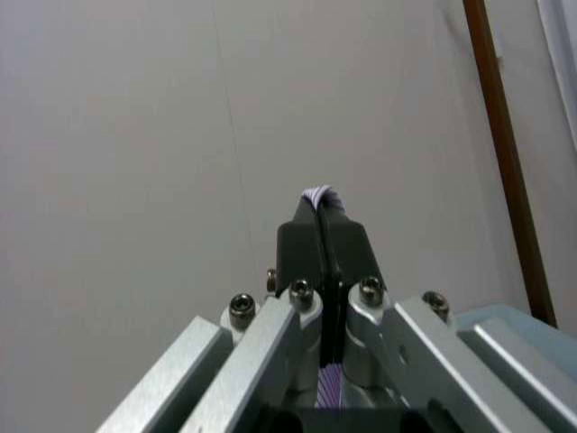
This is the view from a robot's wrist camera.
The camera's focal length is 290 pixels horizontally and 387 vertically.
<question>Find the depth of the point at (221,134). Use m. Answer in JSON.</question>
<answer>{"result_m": 0.730}</answer>
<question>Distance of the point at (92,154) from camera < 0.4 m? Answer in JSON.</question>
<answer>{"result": false}</answer>
